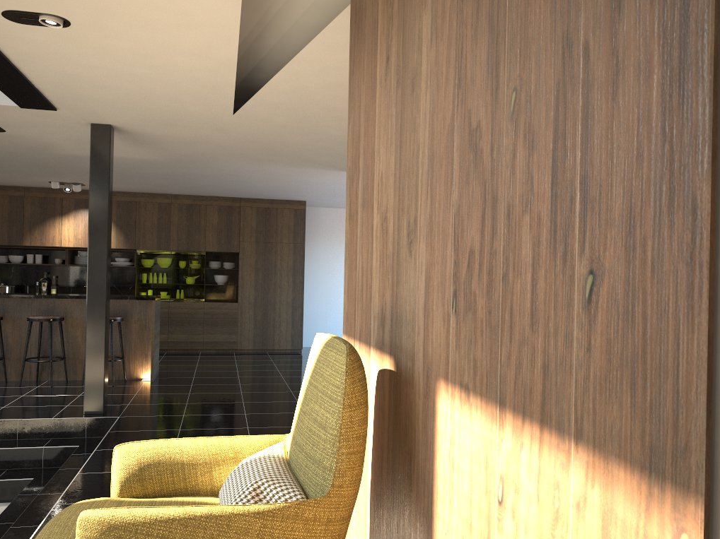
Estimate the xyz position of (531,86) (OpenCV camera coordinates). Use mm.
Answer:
(342, -365, 1255)

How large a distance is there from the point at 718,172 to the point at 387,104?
5.46 ft

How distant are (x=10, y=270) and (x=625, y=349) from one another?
11.8 m

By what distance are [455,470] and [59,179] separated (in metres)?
9.26

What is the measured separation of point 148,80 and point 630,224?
4.27 meters

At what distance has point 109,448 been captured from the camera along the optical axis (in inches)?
182

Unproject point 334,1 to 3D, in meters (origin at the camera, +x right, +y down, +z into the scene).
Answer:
(-0.15, -1.65, 3.89)

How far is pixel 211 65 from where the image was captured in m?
4.16

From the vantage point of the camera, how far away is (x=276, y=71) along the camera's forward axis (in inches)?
206

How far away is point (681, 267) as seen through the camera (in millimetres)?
831

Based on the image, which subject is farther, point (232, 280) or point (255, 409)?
point (232, 280)

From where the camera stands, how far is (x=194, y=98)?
494 cm

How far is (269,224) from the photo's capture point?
11007mm

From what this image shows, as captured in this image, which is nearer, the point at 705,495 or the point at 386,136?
the point at 705,495

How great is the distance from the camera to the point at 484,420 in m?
1.42

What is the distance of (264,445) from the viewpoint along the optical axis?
7.94 feet

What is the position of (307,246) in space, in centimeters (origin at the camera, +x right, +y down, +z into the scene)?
(-101, -43, 1204)

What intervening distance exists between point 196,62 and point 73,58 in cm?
80

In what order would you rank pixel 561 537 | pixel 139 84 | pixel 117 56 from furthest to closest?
pixel 139 84 > pixel 117 56 > pixel 561 537

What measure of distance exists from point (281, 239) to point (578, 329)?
10.2m

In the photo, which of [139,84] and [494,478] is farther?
[139,84]

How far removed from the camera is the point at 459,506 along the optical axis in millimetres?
1558

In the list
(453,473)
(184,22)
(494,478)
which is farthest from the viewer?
(184,22)
